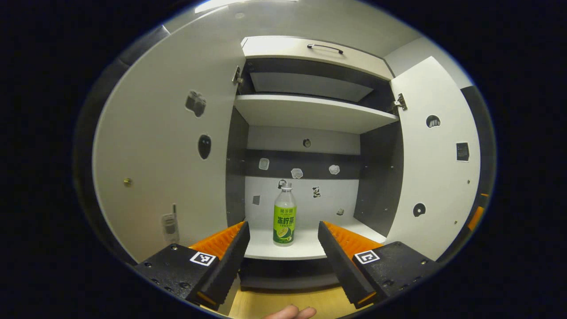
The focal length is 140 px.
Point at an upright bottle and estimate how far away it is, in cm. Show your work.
Position in the image: (284, 219)
Endpoints: (273, 211), (296, 213)
Size in pixels = sqrt((296 - 273)^2 + (213 - 211)^2) = 23 px
Actual size ≈ 5.7 cm
Depth = focal length * actual size / size in pixels = 140 * 5.7 / 23 = 34.7 cm
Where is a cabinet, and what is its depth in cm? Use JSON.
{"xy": [310, 112], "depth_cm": 37.5}
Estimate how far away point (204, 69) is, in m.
0.143
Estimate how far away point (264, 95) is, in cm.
30.4
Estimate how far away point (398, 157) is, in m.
0.311
